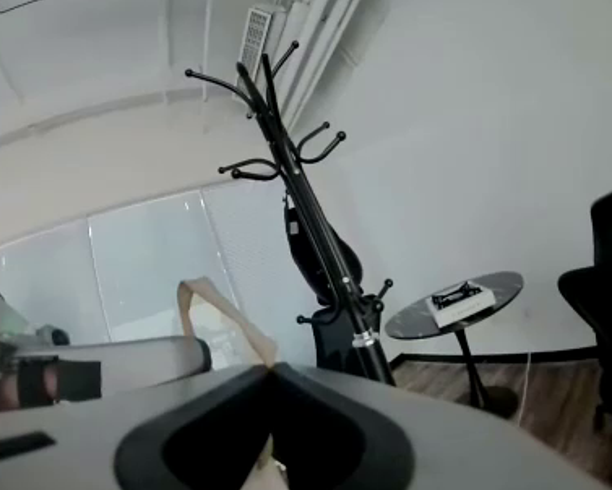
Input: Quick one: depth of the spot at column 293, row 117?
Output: around 2.37 m
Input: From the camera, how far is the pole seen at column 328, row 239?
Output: around 0.49 m
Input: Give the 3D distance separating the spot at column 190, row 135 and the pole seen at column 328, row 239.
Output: around 2.42 m
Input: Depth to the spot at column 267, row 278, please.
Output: around 2.14 m
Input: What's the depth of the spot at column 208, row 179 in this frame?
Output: around 2.19 m
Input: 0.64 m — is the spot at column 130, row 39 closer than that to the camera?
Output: no
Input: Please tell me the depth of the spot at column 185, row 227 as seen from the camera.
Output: around 1.97 m
